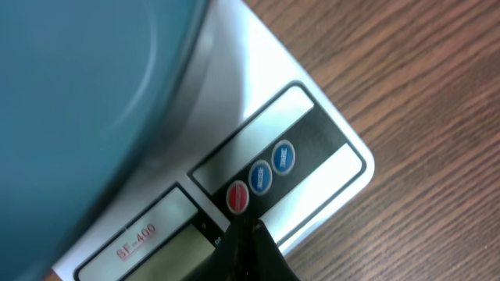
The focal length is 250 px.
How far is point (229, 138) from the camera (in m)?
0.118
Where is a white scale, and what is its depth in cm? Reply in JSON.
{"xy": [312, 102], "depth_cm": 11.8}
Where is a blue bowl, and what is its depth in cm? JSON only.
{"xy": [79, 102], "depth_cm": 10.7}
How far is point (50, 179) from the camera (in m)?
0.107
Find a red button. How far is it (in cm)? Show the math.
Pixel: (236, 197)
Endpoints: (226, 197), (248, 197)
Size in the image = 248 − 226 = 22 px
Actual size ≈ 1.0 cm
Distance from the camera = focal length × actual size ÷ size in the image = 250 × 1.0 ÷ 22 = 11.4 cm
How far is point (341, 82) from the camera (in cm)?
13.8
